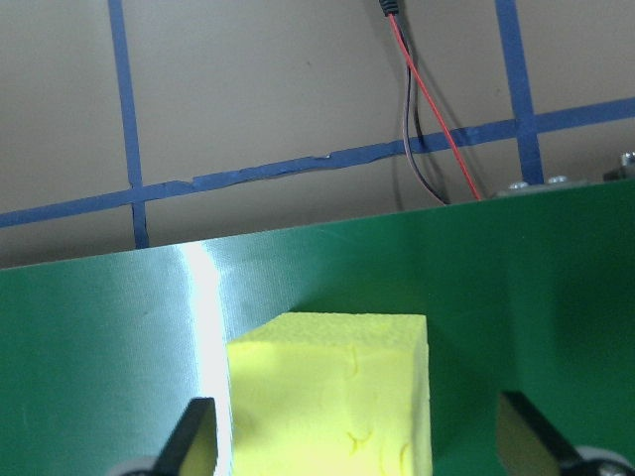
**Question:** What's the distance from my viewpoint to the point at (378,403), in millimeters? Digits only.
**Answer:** 132

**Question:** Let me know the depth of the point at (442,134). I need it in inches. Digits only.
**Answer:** 9.9

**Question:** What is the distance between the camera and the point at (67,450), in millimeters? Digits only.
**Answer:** 225

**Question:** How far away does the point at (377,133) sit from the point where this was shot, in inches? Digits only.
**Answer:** 10.2

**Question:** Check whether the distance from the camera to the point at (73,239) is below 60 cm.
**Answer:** Yes.

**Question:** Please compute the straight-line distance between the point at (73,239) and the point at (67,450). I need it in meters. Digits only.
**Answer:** 0.141

